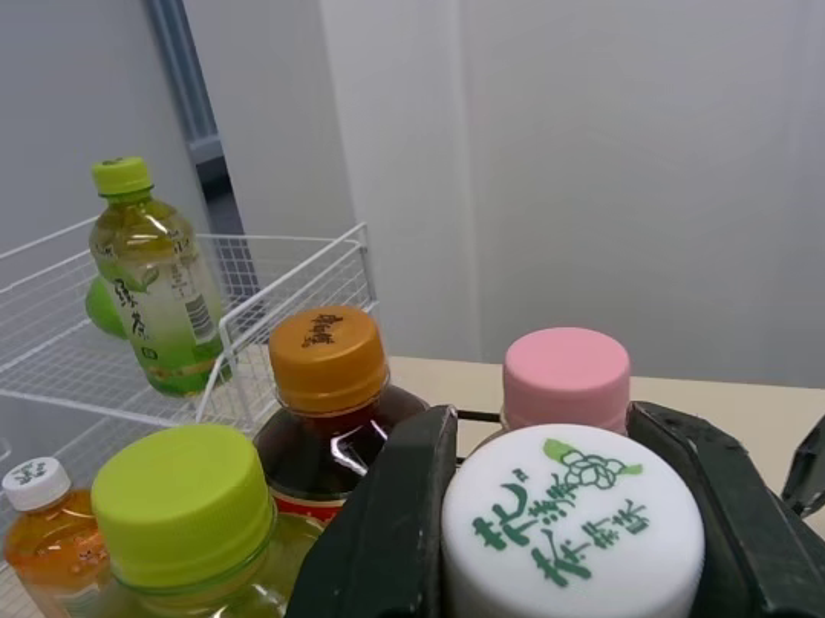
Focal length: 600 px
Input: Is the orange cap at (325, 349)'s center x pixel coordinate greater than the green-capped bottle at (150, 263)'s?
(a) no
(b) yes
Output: b
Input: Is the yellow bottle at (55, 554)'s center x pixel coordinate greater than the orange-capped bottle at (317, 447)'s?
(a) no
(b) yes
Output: a
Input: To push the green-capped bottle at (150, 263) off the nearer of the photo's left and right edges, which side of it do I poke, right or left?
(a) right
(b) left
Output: a
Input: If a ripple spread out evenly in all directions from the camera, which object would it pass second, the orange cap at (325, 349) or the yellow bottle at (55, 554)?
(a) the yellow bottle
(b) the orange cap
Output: a
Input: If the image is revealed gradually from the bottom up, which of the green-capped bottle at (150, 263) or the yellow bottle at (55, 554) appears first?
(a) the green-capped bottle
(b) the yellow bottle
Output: b
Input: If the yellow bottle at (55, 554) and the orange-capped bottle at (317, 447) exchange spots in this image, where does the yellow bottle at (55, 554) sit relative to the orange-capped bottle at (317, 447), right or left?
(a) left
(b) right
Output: b
